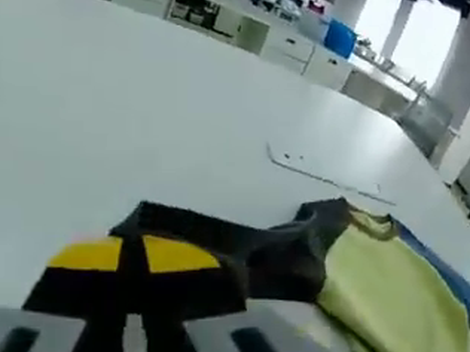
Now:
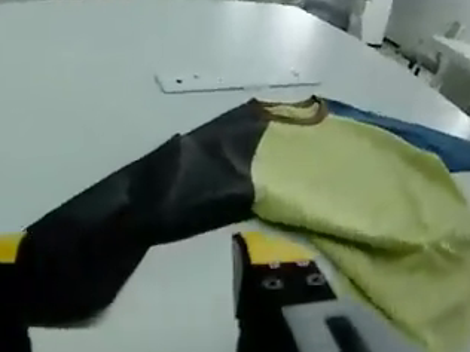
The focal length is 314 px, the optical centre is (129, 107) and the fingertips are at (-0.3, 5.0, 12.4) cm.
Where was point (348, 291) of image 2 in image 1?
out of view
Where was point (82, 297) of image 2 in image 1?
[175, 322]
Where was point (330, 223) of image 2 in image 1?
[367, 330]
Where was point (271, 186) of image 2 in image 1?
[335, 282]
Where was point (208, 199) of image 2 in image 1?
[286, 274]
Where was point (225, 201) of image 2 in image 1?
[297, 280]
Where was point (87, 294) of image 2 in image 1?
[178, 320]
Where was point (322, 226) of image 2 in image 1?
[359, 329]
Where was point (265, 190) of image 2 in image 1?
[331, 285]
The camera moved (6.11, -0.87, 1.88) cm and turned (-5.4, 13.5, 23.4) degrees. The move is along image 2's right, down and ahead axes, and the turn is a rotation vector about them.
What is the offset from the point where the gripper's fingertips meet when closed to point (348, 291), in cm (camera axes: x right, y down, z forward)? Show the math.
Match in image 1: out of view, so can't triangulate
Depth ≈ 16.7 cm
Right of the camera ≈ 17.1 cm
Down from the camera ≈ 14.3 cm
Offset = (right, down, depth) - fingertips = (17.1, 14.3, 16.7) - (-0.3, 5.0, 12.4) = (17.4, 9.3, 4.3) cm
Is that point where the fingertips would close? no
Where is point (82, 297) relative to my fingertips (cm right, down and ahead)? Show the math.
Match in image 1: (175, 322)
Lens distortion: too large to triangulate
Depth ≈ 18.0 cm
Right of the camera ≈ -3.1 cm
Down from the camera ≈ 12.7 cm
Offset = (right, down, depth) - fingertips = (-3.1, 12.7, 18.0) - (-0.3, 5.0, 12.4) = (-2.8, 7.7, 5.6) cm
Is that point where the fingertips would close? no
